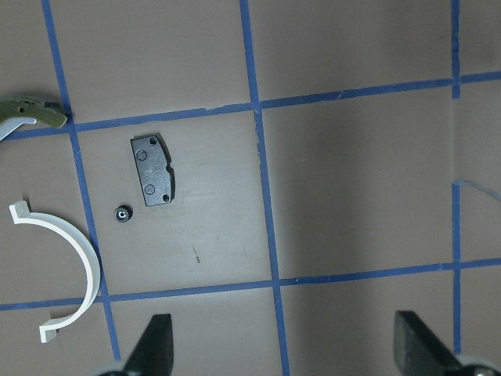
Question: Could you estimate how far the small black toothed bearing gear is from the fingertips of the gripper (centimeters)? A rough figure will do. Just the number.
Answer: 37

